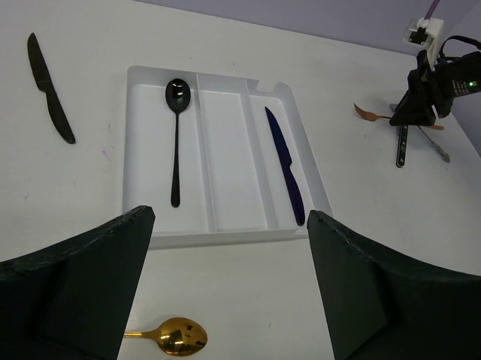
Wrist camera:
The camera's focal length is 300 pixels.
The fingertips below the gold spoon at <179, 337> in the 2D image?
No.

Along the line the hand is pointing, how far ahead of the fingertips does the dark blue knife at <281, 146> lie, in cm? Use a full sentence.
For the fingertips to be even with the dark blue knife at <281, 146>, the arm must advance 25.9 cm.

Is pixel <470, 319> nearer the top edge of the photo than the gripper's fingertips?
No.

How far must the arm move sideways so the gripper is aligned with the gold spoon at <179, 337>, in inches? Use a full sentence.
Measured left/right from the fingertips, the gold spoon at <179, 337> sits 2.2 in to the left.

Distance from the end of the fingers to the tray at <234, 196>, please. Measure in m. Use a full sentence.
The straight-line distance between the gripper tips and the tray at <234, 196> is 0.251 m.

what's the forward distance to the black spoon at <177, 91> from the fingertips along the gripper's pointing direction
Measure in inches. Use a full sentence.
Counting only the direction the gripper points, the black spoon at <177, 91> is ahead of the jaw tips by 11.6 in.

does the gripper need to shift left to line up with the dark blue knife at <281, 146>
No

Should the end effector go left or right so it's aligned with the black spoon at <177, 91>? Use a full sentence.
In this image, the black spoon at <177, 91> sits on the gripper's left.

